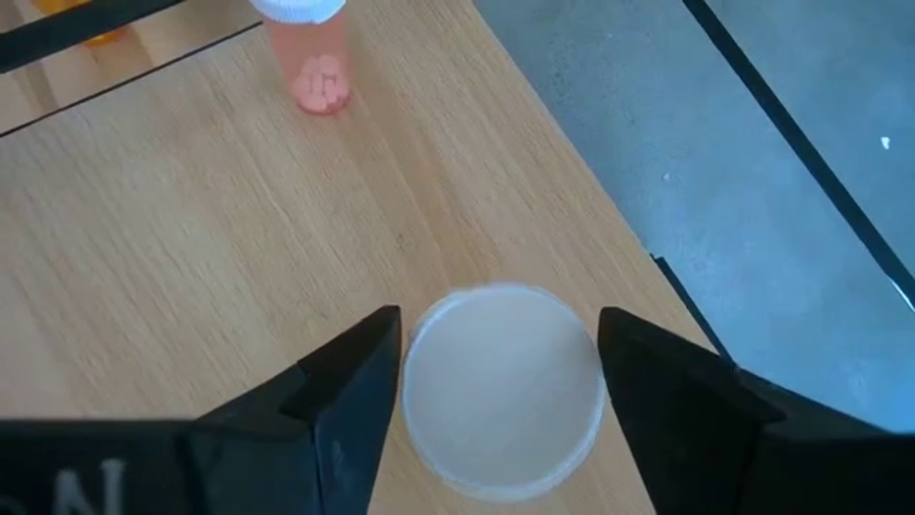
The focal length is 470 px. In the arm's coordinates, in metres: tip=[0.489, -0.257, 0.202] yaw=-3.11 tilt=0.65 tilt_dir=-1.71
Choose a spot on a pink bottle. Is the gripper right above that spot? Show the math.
Pink bottle: pixel (303, 22)
Going straight down, the gripper lands at: (498, 334)
Offset right in the image ≈ -0.051 m
Offset up in the image ≈ 0.082 m
Image right, in the arm's axes = (cos(yaw), sin(yaw)) = (cos(-3.11), sin(-3.11)) = (-1.000, -0.032)
Image up, in the arm's axes = (-sin(yaw), cos(yaw)) = (0.032, -1.000)
Move = offset right * image right + offset up * image up = -0.051 * (-1.000, -0.032) + 0.082 * (0.032, -1.000) = (0.054, -0.080) m
New position = tip + move = (0.489, -0.257) + (0.054, -0.080) = (0.543, -0.337) m
Distance to move = sqrt(0.054^2 + (-0.080)^2) = 0.097 m
Lined up (within 0.02 m)? 0.097 >= 0.02, so no
